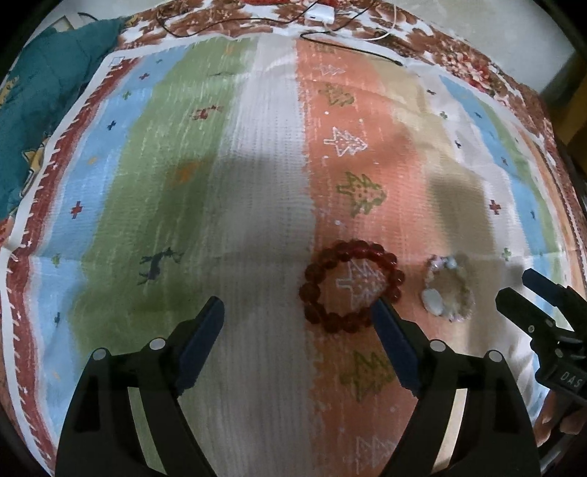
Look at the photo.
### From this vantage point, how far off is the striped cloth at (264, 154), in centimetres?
17.7 cm

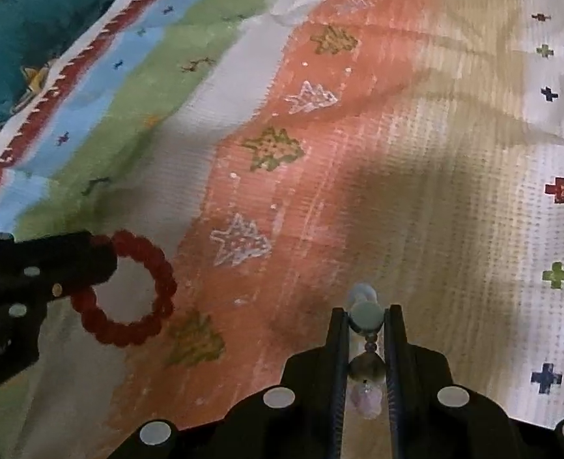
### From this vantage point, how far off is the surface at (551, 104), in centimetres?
24.6 cm

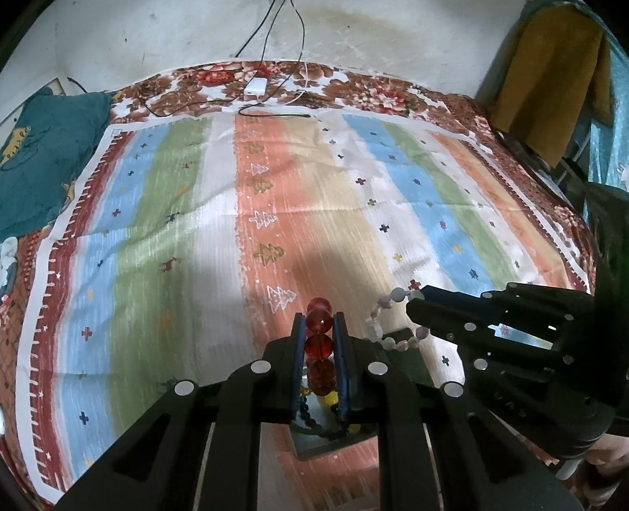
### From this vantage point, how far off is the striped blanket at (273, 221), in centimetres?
37.3 cm

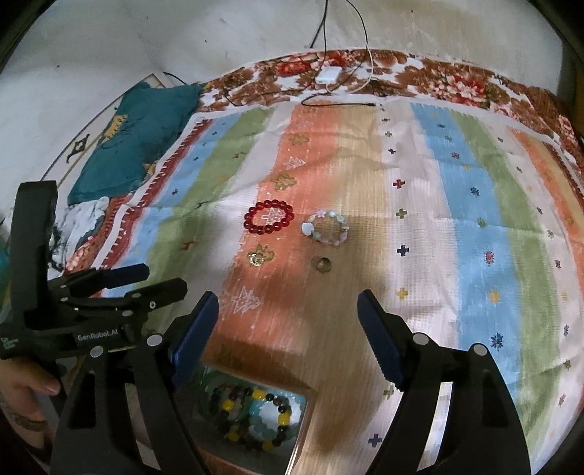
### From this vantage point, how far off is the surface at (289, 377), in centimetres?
21.5 cm

